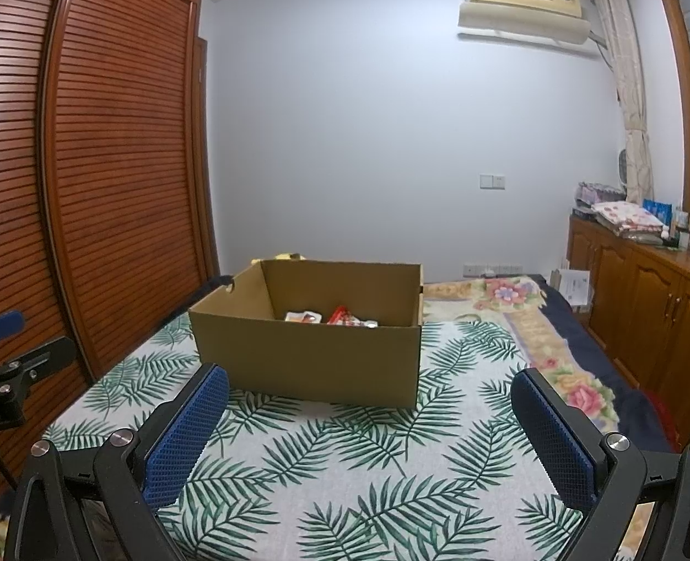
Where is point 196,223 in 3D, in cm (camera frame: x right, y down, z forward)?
(-64.2, -23.8, 134.9)

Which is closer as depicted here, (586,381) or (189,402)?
(189,402)

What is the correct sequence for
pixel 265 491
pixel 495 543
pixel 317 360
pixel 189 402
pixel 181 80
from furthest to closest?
1. pixel 181 80
2. pixel 317 360
3. pixel 265 491
4. pixel 495 543
5. pixel 189 402

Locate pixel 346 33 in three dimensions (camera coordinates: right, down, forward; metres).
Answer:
(-0.022, -1.644, 1.835)

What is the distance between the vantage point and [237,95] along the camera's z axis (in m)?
2.103

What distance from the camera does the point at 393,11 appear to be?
1724mm

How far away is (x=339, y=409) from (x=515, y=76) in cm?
228.2

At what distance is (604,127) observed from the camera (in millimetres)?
1681

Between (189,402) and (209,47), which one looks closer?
(189,402)

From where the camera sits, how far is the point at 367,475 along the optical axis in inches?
12.46

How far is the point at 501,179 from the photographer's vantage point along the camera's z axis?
6.521 feet

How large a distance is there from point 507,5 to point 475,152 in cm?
104.8

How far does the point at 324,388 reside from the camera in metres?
0.426

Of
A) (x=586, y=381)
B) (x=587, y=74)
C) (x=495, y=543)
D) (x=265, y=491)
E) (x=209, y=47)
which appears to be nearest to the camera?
(x=495, y=543)

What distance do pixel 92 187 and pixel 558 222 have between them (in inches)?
100.19

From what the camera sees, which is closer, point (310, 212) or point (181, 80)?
point (181, 80)

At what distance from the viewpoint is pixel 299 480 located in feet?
1.027

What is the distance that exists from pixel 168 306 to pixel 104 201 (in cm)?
48.8

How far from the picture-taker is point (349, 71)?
1927 mm

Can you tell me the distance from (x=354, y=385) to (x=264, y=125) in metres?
2.185

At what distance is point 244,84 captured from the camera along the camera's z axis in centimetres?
206.6

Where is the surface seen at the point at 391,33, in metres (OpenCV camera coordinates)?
(0.273, -1.619, 1.786)

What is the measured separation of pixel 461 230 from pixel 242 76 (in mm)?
1912
